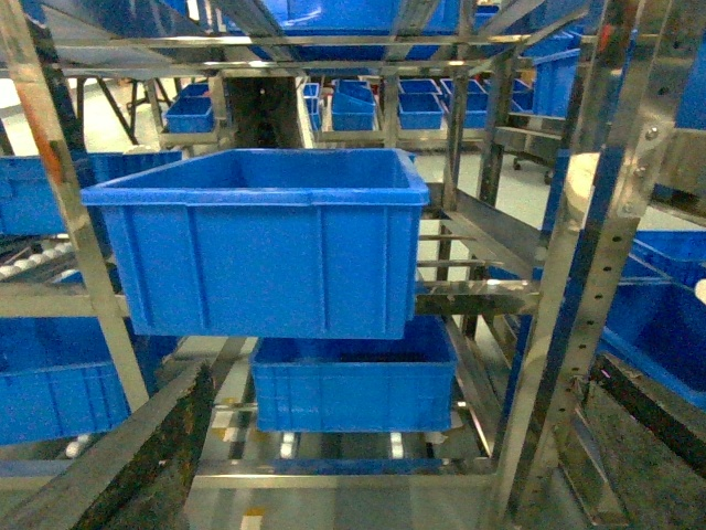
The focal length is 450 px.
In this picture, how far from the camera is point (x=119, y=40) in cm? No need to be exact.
72 cm.
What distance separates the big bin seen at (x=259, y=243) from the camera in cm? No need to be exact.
It's roughly 46 cm from the lens.
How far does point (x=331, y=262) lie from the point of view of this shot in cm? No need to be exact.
Maybe 46 cm.
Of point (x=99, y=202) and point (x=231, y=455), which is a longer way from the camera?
I think point (x=231, y=455).
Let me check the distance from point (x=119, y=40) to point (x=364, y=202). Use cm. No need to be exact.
approx 58 cm
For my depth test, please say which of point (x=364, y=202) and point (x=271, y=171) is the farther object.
Point (x=271, y=171), by depth.
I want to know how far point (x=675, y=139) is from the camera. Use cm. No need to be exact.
About 56 cm from the camera.
